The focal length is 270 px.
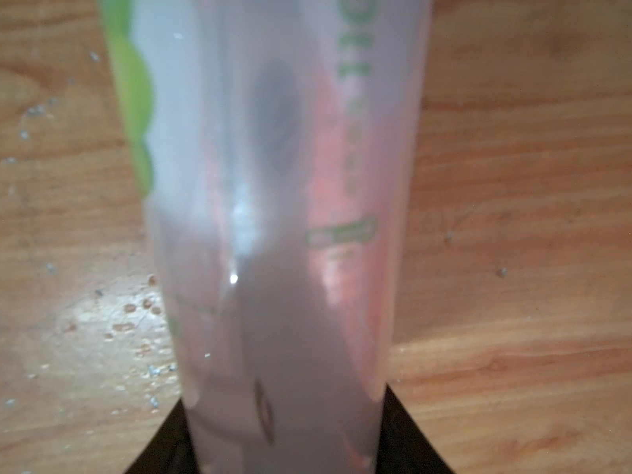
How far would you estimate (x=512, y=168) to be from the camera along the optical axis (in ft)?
0.292

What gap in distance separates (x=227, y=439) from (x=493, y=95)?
0.112 m

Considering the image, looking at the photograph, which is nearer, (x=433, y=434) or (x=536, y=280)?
(x=536, y=280)

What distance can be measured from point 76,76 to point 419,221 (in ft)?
0.336

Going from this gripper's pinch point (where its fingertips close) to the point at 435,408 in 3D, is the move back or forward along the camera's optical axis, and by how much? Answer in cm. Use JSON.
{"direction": "forward", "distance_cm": 2.9}

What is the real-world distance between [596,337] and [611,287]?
0.024 meters

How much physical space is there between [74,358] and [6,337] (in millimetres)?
21

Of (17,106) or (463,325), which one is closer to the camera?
(17,106)

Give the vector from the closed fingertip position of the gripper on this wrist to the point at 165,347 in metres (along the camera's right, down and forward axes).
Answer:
(-0.047, -0.013, -0.005)

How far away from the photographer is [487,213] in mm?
93

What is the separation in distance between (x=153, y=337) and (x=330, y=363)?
2.48 inches

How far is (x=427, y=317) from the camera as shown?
105 mm

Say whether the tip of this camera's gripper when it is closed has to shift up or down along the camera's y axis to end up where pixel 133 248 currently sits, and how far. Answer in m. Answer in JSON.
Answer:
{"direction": "up", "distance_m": 0.046}

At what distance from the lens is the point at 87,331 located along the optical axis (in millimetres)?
84

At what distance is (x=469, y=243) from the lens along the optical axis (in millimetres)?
96

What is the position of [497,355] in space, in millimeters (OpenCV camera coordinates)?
(76, 47, 119)

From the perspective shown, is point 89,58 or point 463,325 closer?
point 89,58

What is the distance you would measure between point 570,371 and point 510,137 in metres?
0.112

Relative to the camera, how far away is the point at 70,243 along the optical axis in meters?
0.073

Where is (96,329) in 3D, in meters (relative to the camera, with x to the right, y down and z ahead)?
(-0.073, 0.029, 0.084)

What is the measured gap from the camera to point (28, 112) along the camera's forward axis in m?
0.061

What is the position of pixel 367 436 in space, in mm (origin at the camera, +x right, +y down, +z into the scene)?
(12, 43, 64)

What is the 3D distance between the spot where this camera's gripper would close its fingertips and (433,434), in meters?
0.081

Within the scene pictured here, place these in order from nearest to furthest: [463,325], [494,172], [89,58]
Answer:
[89,58] < [494,172] < [463,325]

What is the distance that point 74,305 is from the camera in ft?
0.262

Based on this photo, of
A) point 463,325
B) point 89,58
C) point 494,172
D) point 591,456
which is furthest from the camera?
point 591,456

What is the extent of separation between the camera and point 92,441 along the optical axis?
100mm
